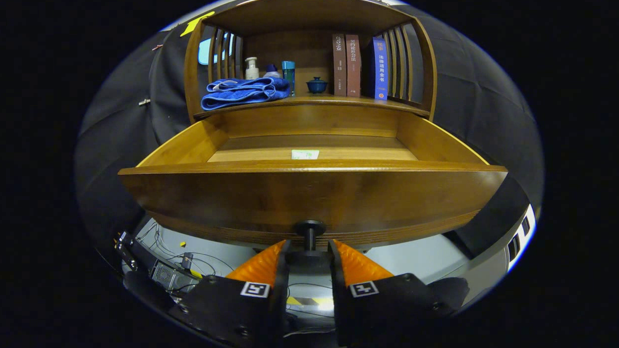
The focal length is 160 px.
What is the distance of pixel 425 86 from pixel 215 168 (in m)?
0.426

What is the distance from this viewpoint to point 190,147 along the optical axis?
25.3cm

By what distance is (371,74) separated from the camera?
0.379 meters

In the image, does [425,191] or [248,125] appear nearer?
[425,191]

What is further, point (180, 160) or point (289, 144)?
point (289, 144)

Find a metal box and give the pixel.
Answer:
[163,273]

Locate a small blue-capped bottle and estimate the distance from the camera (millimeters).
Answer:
(271,71), 414 millimeters

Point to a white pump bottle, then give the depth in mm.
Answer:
(251, 69), 384 mm

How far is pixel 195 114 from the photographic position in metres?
0.267

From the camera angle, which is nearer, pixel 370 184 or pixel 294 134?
pixel 370 184

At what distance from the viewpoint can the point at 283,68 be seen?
0.387m

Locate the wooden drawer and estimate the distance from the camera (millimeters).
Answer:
(312,192), 114 millimeters

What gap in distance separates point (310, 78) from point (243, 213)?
0.602m

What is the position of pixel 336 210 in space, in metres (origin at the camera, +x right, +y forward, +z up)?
(0.022, 0.125, -0.034)

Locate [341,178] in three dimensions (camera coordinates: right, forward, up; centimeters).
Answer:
(2.1, 10.7, -0.4)

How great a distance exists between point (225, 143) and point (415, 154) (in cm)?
48.1

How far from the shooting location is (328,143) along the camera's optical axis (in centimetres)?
36.1

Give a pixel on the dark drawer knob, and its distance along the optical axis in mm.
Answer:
(309,227), 132 mm

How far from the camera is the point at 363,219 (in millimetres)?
132

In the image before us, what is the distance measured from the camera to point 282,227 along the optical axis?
14.0 cm

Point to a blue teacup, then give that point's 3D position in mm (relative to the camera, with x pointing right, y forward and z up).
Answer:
(317,85), at (24, 440, 322)

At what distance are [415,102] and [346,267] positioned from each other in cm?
43.2

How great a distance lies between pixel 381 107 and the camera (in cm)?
26.9
